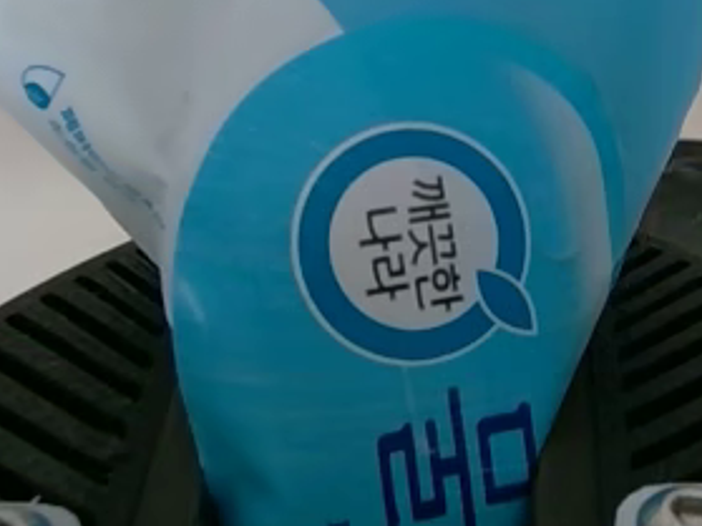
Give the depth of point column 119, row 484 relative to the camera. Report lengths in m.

0.084

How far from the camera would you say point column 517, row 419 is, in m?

0.084

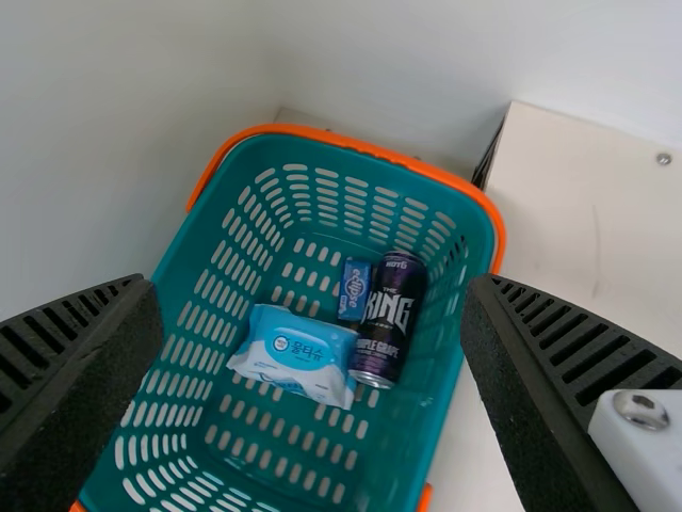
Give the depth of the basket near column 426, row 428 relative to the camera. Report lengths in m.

0.306

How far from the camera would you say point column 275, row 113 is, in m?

0.606

